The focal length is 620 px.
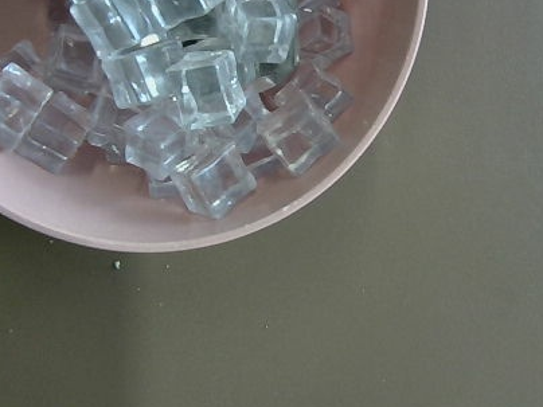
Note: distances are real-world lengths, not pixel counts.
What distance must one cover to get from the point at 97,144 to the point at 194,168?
5.2 centimetres

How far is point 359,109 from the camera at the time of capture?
24.4 cm

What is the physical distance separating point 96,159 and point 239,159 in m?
0.074

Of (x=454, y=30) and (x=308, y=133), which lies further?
(x=454, y=30)

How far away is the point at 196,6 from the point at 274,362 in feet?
0.661

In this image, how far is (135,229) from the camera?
0.795 ft

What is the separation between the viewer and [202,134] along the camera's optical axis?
0.241 meters

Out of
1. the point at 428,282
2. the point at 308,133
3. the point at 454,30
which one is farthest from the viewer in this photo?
the point at 428,282

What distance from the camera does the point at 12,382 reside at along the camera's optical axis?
0.337 meters

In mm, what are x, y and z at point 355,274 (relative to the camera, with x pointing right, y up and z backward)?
(45, -38, -335)

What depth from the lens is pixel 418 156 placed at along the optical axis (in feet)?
1.068

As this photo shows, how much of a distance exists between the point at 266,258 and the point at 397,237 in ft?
0.231

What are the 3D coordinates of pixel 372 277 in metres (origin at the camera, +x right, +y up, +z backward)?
(0.054, -0.039, -0.336)

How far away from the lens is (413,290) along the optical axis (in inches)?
13.30

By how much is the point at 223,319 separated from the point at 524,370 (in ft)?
0.553

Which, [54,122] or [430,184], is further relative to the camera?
[430,184]

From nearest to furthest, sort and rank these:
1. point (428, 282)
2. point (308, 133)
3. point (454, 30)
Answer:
point (308, 133)
point (454, 30)
point (428, 282)

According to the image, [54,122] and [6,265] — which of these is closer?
[54,122]

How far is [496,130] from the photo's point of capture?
325 mm

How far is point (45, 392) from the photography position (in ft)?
1.112

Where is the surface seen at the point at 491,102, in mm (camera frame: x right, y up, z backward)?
(116, 53, -322)

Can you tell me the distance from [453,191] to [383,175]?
3.9 cm

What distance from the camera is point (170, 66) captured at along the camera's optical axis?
23.1cm
